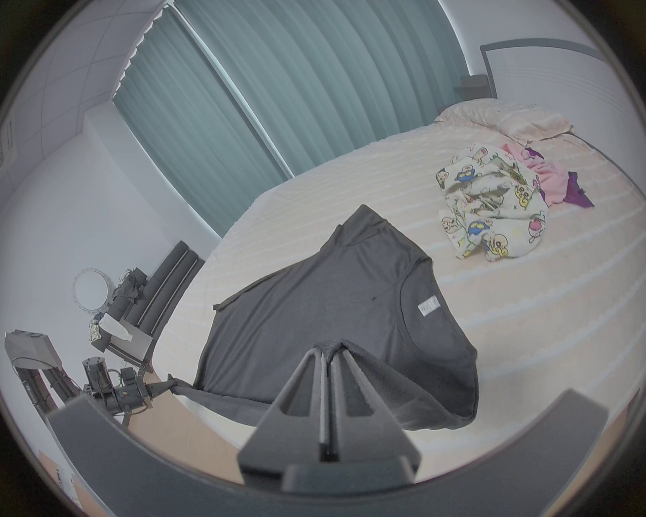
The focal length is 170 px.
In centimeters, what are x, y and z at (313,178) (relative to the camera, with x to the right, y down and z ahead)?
(-5.8, -48.6, 101.0)

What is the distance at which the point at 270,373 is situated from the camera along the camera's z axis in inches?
11.06

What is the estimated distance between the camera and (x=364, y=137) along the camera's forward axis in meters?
1.250

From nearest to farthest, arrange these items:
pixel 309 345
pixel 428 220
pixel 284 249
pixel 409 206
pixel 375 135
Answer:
pixel 309 345 < pixel 428 220 < pixel 409 206 < pixel 284 249 < pixel 375 135

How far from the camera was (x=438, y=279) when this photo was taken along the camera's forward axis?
0.257 m

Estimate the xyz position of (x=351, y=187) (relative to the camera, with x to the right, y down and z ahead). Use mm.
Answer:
(114, -280, 657)

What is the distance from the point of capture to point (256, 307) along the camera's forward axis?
0.425 metres

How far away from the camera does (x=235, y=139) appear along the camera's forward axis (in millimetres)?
1372

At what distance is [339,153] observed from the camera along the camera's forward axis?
54.77 inches

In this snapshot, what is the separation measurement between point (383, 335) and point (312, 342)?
12.4cm

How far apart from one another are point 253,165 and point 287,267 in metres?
1.569

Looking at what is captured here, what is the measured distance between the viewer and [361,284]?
12.68 inches

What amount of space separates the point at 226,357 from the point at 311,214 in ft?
1.760

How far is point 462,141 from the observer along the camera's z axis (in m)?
0.503

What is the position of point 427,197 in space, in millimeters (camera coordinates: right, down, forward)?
(275, -160, 402)

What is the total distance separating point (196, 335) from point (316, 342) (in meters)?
0.475

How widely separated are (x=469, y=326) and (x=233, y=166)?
6.866 feet

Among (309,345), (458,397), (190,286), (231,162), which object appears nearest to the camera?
(458,397)

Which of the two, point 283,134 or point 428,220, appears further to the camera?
point 283,134

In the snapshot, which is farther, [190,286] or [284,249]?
[190,286]

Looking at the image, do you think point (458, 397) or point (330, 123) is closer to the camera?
point (458, 397)

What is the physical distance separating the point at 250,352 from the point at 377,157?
36.70 inches

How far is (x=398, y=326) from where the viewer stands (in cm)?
24.0
